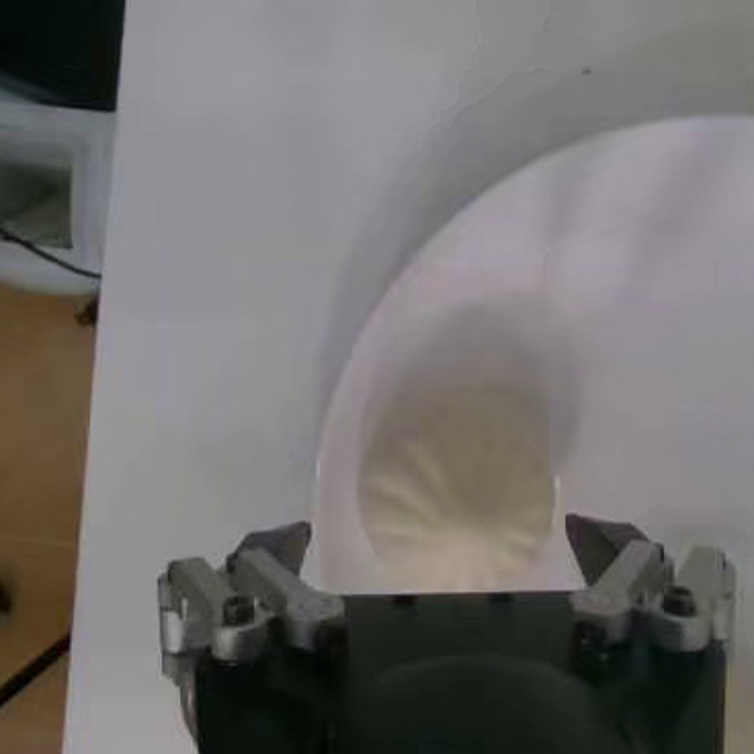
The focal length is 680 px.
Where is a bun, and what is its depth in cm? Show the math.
Location: (459, 482)
Edges: (359, 490), (552, 490)
Size in pixels = 552 - 359 = 193 px
Real size ≈ 7.5 cm
Distance = focal length · real size / size in pixels = 680 · 7.5 / 193 = 26.4 cm
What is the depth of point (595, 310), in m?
0.283
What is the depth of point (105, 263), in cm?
30.2
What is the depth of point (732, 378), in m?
0.284
